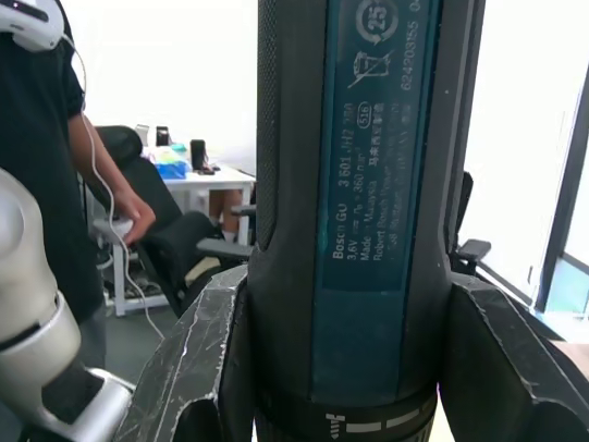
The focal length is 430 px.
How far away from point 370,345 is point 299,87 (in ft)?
0.138

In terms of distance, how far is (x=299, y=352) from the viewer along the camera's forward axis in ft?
0.234

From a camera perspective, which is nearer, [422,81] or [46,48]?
[422,81]

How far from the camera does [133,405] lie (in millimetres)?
58

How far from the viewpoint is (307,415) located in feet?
0.244

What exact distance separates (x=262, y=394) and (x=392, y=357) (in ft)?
0.087

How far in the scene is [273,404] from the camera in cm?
7.9

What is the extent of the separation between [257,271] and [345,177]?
0.94 inches

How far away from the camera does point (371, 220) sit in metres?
0.064

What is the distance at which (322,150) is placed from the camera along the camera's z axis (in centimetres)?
6.2

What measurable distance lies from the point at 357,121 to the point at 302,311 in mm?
31

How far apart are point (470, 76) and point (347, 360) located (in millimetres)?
49

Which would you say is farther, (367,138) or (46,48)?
(46,48)

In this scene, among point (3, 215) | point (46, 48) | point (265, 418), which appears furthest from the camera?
point (46, 48)

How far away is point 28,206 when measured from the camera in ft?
0.839

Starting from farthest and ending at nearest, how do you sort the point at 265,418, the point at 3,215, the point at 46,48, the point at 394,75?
1. the point at 46,48
2. the point at 3,215
3. the point at 265,418
4. the point at 394,75

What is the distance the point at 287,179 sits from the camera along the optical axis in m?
0.065

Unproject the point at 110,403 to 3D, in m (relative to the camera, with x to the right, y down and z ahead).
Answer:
(-0.129, 0.129, 0.302)

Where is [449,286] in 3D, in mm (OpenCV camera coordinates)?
(27, 12, 74)

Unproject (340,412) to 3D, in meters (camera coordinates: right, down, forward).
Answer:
(0.008, 0.033, 0.073)

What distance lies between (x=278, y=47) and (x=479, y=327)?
53 mm

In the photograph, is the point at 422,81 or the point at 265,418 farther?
the point at 265,418

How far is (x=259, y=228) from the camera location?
0.072m
